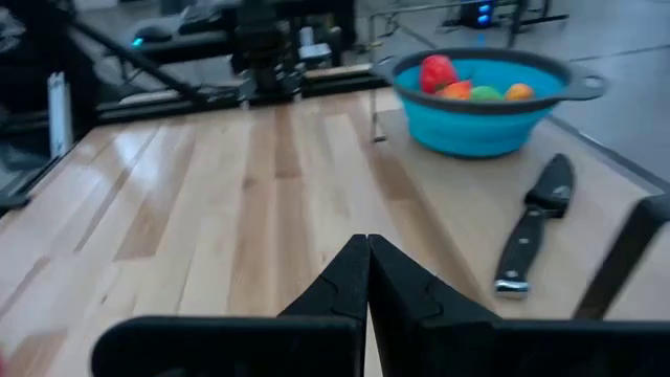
Give the depth of the surface at 579,25 relative to the camera.
A: 6.90 m B: 12.34 m C: 3.86 m
C
Nearer to camera: the surface at 521,260, or the surface at 70,294?
A: the surface at 521,260 B: the surface at 70,294
A
Who is nearer to the camera, the surface at 494,27 or the surface at 259,295?
A: the surface at 259,295 B: the surface at 494,27
A
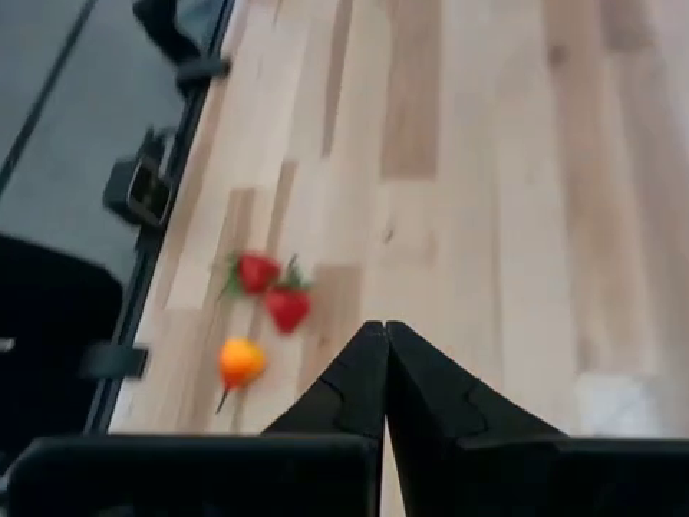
Give the depth of the surface at 294,71 relative to the camera.
A: 0.46 m B: 0.94 m C: 0.22 m
A
Nearer to camera: the surface at 432,108, or the surface at 541,259?
A: the surface at 541,259 B: the surface at 432,108
A
Who is nearer to the camera, the surface at 249,56 or the surface at 620,187?
A: the surface at 249,56 B: the surface at 620,187
B
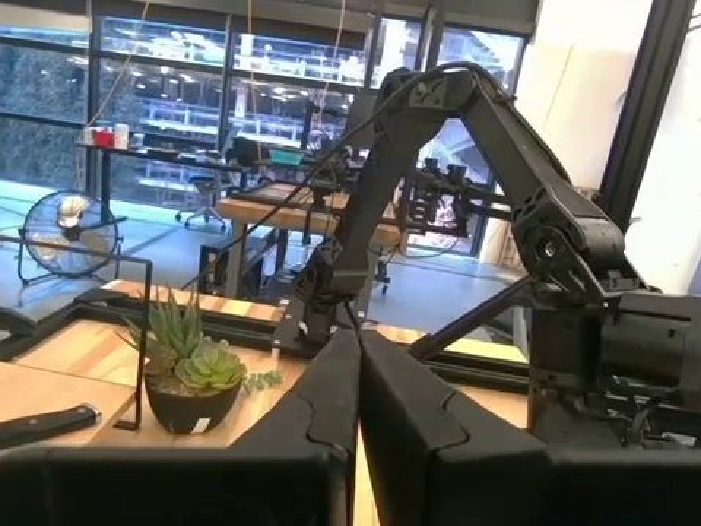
Give the depth of the surface at 522,234 relative to the camera.
A: 0.14 m B: 0.23 m C: 0.40 m D: 0.68 m
C
Nearer to camera: the surface at 206,417, or the surface at 240,291?
A: the surface at 206,417 B: the surface at 240,291
A
Who is nearer to the camera, the surface at 164,53 or the surface at 28,441?
A: the surface at 164,53 B: the surface at 28,441
B
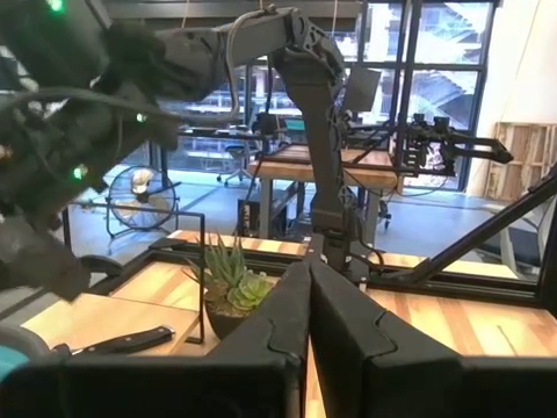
Give the depth of the surface at 409,311 relative to the camera.
A: 1.04 m B: 0.61 m C: 0.35 m D: 1.80 m
B
Nearer to camera: the surface at 513,302, or the surface at 478,81?
A: the surface at 513,302 B: the surface at 478,81
A
Who is nearer to the camera, the surface at 341,355 or the surface at 165,300?
A: the surface at 165,300 B: the surface at 341,355
B
